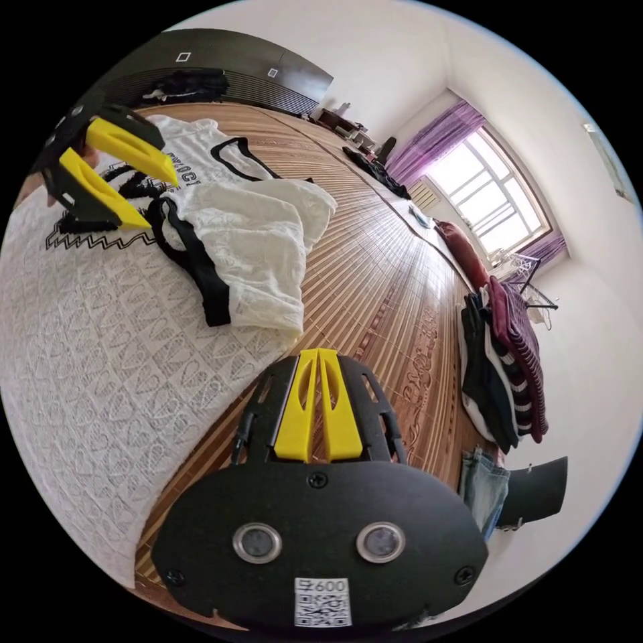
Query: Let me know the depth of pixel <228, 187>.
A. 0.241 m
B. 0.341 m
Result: A.
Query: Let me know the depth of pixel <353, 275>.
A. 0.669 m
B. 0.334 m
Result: B.
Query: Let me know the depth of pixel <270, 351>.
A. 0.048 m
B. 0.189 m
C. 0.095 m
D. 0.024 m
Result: B.
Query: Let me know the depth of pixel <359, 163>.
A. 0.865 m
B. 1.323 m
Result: A.
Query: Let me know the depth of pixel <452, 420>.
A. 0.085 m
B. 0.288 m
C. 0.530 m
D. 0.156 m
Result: B.
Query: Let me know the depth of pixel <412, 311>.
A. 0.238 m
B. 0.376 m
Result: B.
